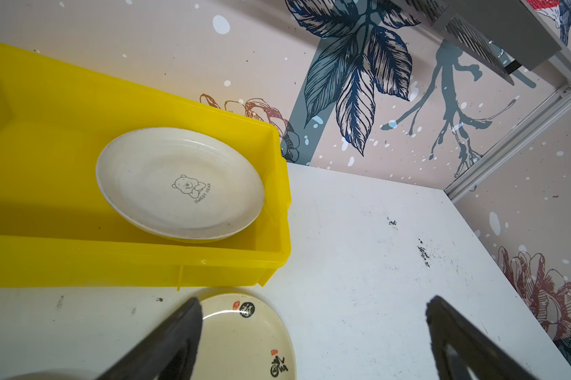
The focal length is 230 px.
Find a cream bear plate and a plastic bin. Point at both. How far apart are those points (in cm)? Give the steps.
Cream bear plate: at (178, 183), depth: about 31.1 cm
Plastic bin: at (47, 157), depth: about 29.6 cm
Gap across the image: about 16.4 cm
Depth gap = 31.1 - 29.6 = 1.5 cm
Distance = sqrt(gap across the image^2 + depth gap^2) = sqrt(16.4^2 + 1.5^2) = 16.5 cm
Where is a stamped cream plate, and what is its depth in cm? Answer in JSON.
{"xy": [245, 352], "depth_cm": 26.0}
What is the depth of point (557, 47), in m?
0.30
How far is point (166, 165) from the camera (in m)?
0.32
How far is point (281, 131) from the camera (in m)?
0.49
